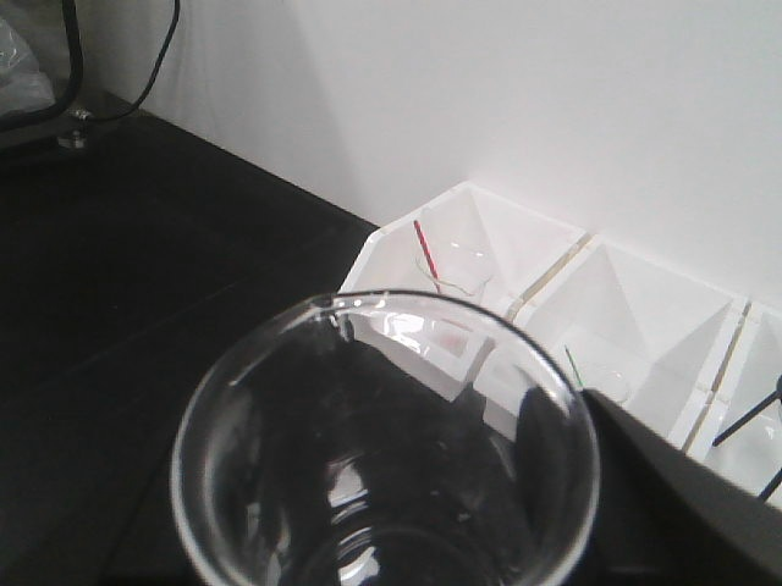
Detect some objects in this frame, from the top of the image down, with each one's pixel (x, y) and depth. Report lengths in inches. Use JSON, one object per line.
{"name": "white plastic bin", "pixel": [522, 244], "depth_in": 27.7}
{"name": "white plastic bin", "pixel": [655, 340], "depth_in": 25.8}
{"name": "white plastic bin", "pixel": [749, 458], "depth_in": 21.2}

